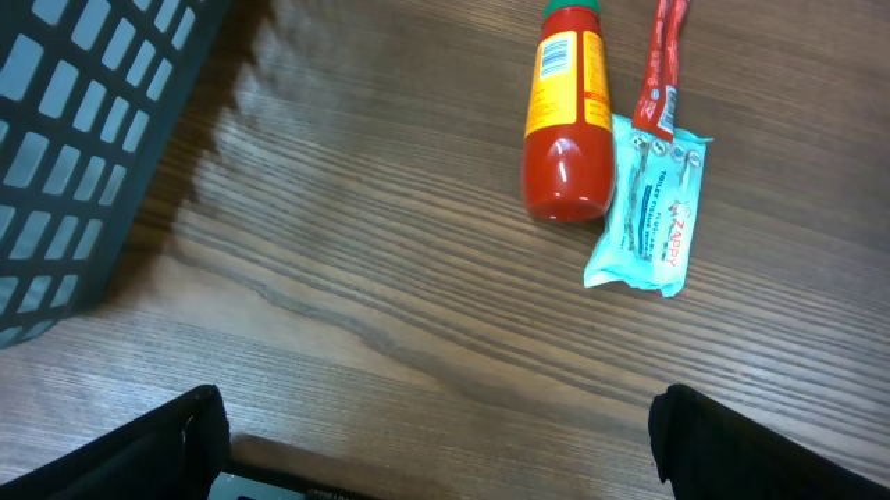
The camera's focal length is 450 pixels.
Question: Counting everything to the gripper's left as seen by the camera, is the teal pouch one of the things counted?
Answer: No

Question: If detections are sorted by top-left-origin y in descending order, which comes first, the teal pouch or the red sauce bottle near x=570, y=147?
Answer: The teal pouch

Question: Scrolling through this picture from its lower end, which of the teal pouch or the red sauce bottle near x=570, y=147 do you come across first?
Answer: The teal pouch

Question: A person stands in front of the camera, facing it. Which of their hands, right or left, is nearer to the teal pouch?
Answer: Left

